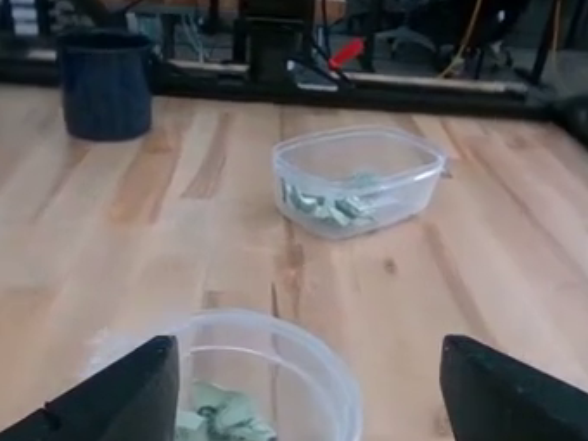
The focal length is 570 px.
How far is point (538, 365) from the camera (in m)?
0.32
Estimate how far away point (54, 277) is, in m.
0.36
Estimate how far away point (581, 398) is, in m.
0.08
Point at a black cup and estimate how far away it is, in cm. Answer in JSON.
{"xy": [102, 54], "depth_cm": 51.1}
